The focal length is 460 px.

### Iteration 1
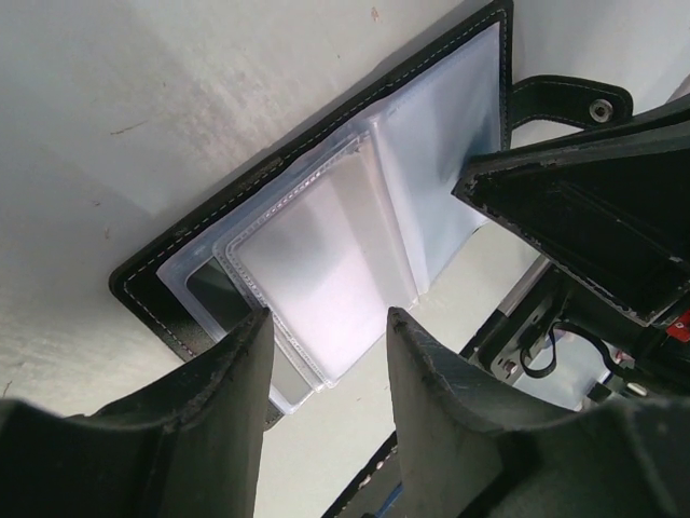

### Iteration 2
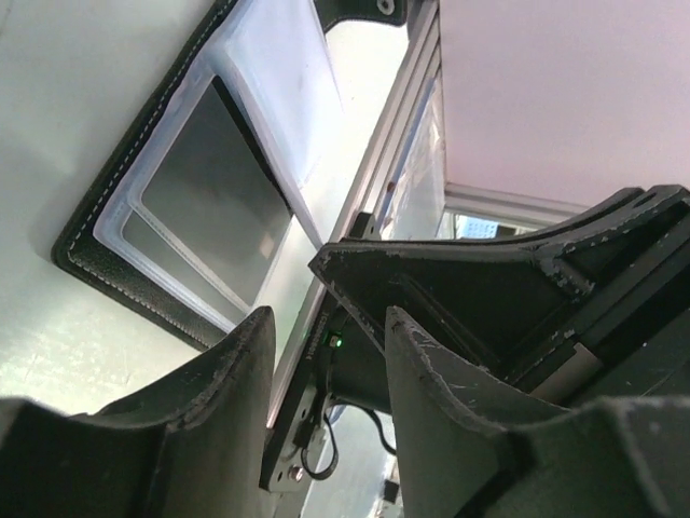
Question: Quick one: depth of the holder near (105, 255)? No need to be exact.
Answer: About 14 centimeters

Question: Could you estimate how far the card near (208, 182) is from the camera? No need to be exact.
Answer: About 17 centimeters

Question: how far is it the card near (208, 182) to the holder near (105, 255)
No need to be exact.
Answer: About 5 centimeters

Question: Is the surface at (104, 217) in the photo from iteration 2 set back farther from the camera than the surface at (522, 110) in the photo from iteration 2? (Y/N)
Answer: N

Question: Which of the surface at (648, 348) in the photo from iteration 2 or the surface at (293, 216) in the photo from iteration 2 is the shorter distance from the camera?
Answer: The surface at (648, 348) in the photo from iteration 2

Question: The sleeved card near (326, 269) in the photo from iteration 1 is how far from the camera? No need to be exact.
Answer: About 17 centimeters

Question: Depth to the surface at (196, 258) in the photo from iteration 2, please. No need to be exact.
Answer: About 17 centimeters

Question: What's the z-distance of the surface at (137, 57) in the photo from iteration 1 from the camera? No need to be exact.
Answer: About 10 centimeters

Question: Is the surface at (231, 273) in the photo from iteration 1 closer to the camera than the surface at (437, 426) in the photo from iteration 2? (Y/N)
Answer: N

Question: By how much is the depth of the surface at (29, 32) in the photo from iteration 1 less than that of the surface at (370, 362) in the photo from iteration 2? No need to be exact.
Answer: 22 centimeters

